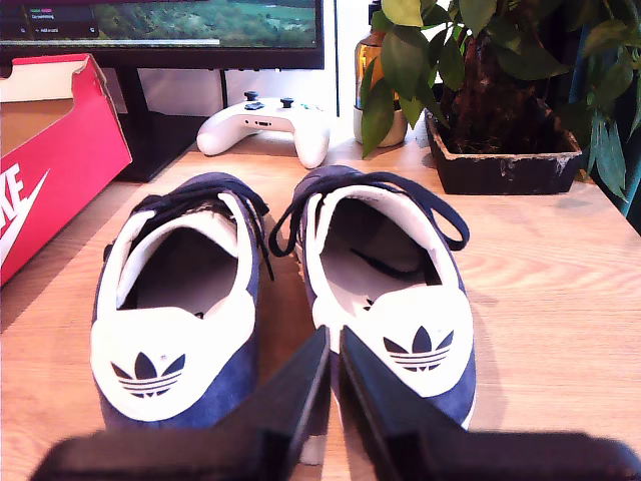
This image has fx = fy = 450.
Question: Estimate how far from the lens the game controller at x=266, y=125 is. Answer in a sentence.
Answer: The z-distance from the camera to the game controller at x=266, y=125 is 20.5 inches.

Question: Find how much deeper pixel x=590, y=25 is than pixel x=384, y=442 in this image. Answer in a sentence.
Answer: Seen from the camera, pixel x=590, y=25 lies further off than pixel x=384, y=442 by about 12.0 inches.

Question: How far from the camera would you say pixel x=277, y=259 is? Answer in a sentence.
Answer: As far as I can tell, pixel x=277, y=259 is 14.5 inches from the camera.

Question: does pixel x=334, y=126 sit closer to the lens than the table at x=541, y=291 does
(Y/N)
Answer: N.

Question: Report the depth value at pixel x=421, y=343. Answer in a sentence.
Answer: The distance from the camera to pixel x=421, y=343 is 6.8 inches.

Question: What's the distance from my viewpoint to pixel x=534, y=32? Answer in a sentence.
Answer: The distance from the camera to pixel x=534, y=32 comes out to 14.9 inches.

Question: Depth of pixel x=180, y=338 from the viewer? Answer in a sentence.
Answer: Along the camera's viewing axis, pixel x=180, y=338 is 7.8 inches out.

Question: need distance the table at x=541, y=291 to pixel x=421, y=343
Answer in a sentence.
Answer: Between the table at x=541, y=291 and pixel x=421, y=343, the distance is 7.4 inches.

